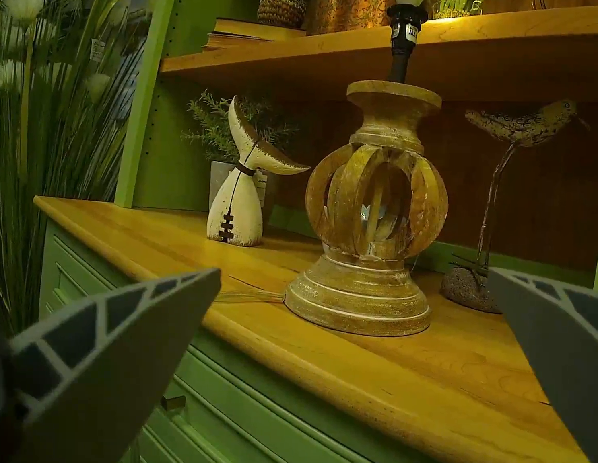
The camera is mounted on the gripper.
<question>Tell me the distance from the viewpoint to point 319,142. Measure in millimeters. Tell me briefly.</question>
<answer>The distance between the lens and point 319,142 is 835 millimeters.</answer>
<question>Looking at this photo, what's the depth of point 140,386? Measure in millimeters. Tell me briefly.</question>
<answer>From the lens, point 140,386 is about 83 millimeters away.</answer>
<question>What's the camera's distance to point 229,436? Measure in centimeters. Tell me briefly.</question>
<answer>From where the picture was taken, point 229,436 is about 36.8 centimeters away.</answer>
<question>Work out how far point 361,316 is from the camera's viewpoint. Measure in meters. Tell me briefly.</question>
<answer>Seen from the camera, point 361,316 lies at a depth of 0.331 meters.</answer>
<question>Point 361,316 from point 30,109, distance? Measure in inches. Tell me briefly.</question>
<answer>The direct distance between point 361,316 and point 30,109 works out to 45.0 inches.</answer>
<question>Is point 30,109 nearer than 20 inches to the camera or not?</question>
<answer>no</answer>
